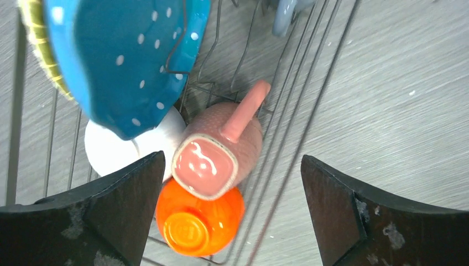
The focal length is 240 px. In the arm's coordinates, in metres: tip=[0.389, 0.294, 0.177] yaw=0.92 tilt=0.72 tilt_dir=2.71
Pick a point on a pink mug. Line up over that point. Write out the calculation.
Pink mug: at (217, 153)
Where the gripper would land: (242, 145)
Offset right in the picture ≈ -0.016 m
Offset up in the picture ≈ -0.005 m
Picture right, in the arm's axes = (cos(yaw), sin(yaw)) = (cos(0.92), sin(0.92)) = (0.606, 0.796)
Picture up, in the arm's axes = (-sin(yaw), cos(yaw)) = (-0.796, 0.606)
Move = offset right × picture right + offset up × picture up = -0.016 × (0.606, 0.796) + (-0.005) × (-0.796, 0.606) = (-0.006, -0.016) m
New position = tip + move = (0.389, 0.294) + (-0.006, -0.016) = (0.383, 0.278) m
Length of the move = √((-0.006)² + (-0.016)²) = 0.017 m
Lined up to begin with (within 0.02 m)? 0.017 < 0.02, so yes
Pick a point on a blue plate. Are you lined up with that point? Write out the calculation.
Blue plate: at (114, 37)
Where the gripper would land: (242, 145)
Offset right in the picture ≈ -0.073 m
Offset up in the picture ≈ 0.075 m
Picture right, in the arm's axes = (cos(yaw), sin(yaw)) = (cos(0.92), sin(0.92)) = (0.606, 0.796)
Picture up, in the arm's axes = (-sin(yaw), cos(yaw)) = (-0.796, 0.606)
Move = offset right × picture right + offset up × picture up = -0.073 × (0.606, 0.796) + 0.075 × (-0.796, 0.606) = (-0.104, -0.013) m
New position = tip + move = (0.389, 0.294) + (-0.104, -0.013) = (0.285, 0.281) m
Length of the move = √((-0.104)² + (-0.013)²) = 0.105 m
Lined up (within 0.02 m)? 0.105 ≥ 0.02, so no
